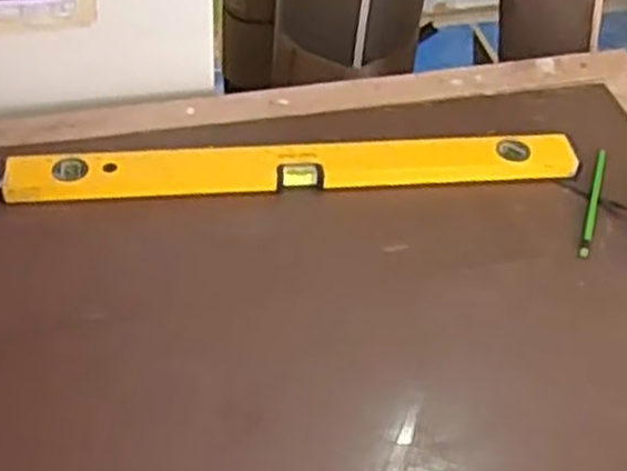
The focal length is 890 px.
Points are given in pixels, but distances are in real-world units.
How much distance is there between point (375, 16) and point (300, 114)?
46.8cm

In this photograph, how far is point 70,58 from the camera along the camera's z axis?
996mm

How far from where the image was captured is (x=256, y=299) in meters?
0.828

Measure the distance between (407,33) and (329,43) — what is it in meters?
0.159

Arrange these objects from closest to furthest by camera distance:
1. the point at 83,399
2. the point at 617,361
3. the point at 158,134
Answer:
the point at 83,399 → the point at 617,361 → the point at 158,134

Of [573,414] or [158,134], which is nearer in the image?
[573,414]

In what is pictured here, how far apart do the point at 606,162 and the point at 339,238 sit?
0.320 m

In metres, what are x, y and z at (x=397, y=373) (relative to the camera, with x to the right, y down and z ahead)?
(0.075, 0.123, 0.798)

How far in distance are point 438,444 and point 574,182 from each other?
0.364 meters

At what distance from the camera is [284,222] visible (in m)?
0.903

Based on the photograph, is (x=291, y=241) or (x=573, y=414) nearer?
(x=573, y=414)

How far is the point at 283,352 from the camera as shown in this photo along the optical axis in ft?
2.584

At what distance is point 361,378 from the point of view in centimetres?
78.3

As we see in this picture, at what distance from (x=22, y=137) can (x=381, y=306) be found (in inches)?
17.68

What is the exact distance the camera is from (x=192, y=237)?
87.3 cm

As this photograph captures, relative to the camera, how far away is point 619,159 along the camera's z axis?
3.302 feet

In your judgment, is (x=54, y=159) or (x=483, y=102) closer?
(x=54, y=159)

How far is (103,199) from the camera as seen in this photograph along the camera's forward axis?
90.6cm

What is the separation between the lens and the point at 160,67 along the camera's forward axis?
1.022 m

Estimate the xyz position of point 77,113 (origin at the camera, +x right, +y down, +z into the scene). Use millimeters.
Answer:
(-271, -139, 1017)

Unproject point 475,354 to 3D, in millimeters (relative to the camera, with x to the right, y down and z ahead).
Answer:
(148, 109, 821)

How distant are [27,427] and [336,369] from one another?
265 millimetres

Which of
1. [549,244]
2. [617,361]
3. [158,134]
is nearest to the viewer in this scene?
[617,361]
